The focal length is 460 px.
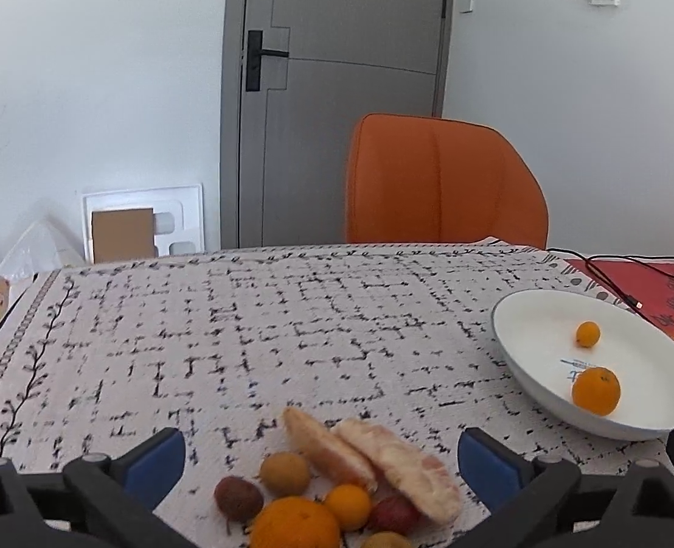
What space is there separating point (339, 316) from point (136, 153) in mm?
1420

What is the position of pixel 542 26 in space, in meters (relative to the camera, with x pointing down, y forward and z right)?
(-0.784, 1.150, 0.634)

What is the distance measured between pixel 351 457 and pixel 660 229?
1.014 metres

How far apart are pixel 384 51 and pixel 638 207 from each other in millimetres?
1127

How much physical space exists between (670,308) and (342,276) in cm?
48.2

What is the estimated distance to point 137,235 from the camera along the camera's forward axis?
1566 mm

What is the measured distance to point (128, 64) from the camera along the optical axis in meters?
1.375

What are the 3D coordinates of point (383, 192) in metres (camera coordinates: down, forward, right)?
(-0.142, 0.779, 0.081)

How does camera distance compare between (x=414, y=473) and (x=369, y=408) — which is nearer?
(x=414, y=473)

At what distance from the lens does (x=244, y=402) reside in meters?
0.282

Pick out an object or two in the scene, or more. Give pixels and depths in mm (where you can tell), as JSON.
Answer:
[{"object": "brown longan", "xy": [284, 474], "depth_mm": 216}, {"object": "black cable", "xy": [595, 271]}, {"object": "small kumquat", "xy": [347, 505], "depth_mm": 199}, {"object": "dark lychee", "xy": [238, 498], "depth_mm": 200}, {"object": "white plate", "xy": [651, 346], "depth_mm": 352}, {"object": "orange chair", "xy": [441, 187], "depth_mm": 896}]

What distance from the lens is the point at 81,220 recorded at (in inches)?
60.03

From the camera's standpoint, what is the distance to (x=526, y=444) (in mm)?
268

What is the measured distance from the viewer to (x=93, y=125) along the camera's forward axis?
1.417 m

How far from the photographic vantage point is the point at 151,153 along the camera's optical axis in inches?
60.17

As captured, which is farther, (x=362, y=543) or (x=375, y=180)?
(x=375, y=180)

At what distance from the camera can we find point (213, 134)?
1576 mm

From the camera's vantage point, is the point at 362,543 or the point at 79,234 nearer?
the point at 362,543
